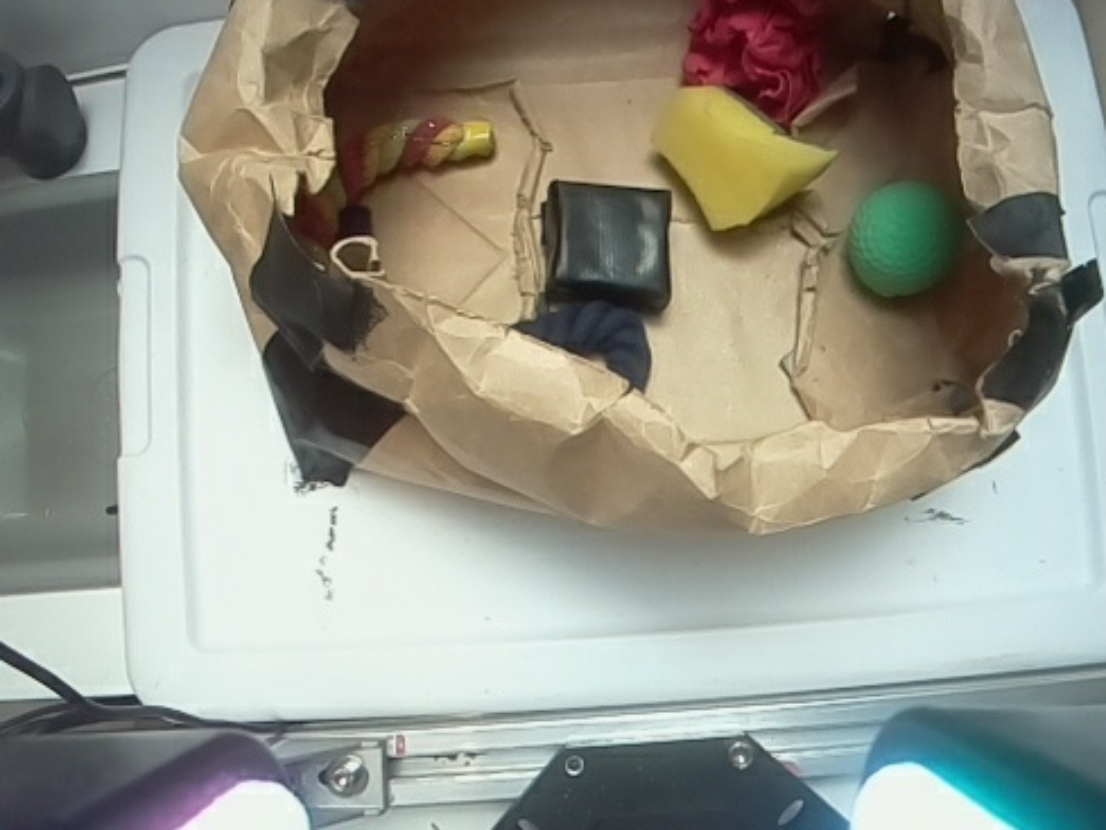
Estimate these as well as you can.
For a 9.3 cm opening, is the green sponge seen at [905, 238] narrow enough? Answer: yes
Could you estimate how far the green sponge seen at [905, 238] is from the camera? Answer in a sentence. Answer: In camera coordinates, the green sponge seen at [905, 238] has a depth of 27 cm.
